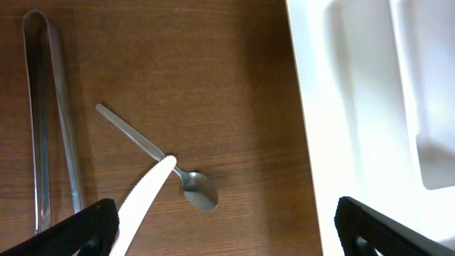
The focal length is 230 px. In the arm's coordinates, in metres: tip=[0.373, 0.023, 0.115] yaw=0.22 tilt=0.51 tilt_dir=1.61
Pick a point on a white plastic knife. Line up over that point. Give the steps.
White plastic knife: at (135, 207)
Spot straight below the gripper: (214, 170)
Gap right in the image ≈ -0.071 m
Gap up in the image ≈ -0.033 m
Image right, in the arm's axes = (cos(yaw), sin(yaw)) = (cos(0.22), sin(0.22)) = (0.976, 0.218)
Image up, in the arm's axes = (-sin(yaw), cos(yaw)) = (-0.218, 0.976)
Move = gap right · image right + gap up · image up = -0.071 · (0.976, 0.218) + (-0.033) · (-0.218, 0.976) = (-0.062, -0.048) m
Goal = tip + move = (0.373, 0.023) + (-0.062, -0.048) = (0.311, -0.025) m
Length of the move = √((-0.062)² + (-0.048)²) = 0.078 m
Lined up before moving (within 0.02 m)? 0.078 ≥ 0.02, so no
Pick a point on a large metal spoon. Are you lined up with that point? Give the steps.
Large metal spoon: at (200, 189)
Spot straight below the gripper: (214, 170)
Gap right in the image ≈ -0.013 m
Gap up in the image ≈ -0.018 m
Image right, in the arm's axes = (cos(yaw), sin(yaw)) = (cos(0.22), sin(0.22)) = (0.976, 0.218)
Image up, in the arm's axes = (-sin(yaw), cos(yaw)) = (-0.218, 0.976)
Move = gap right · image right + gap up · image up = -0.013 · (0.976, 0.218) + (-0.018) · (-0.218, 0.976) = (-0.009, -0.020) m
Goal = tip + move = (0.373, 0.023) + (-0.009, -0.020) = (0.364, 0.003) m
Length of the move = √((-0.009)² + (-0.020)²) = 0.022 m
Lined up (within 0.02 m)? 0.022 ≥ 0.02, so no
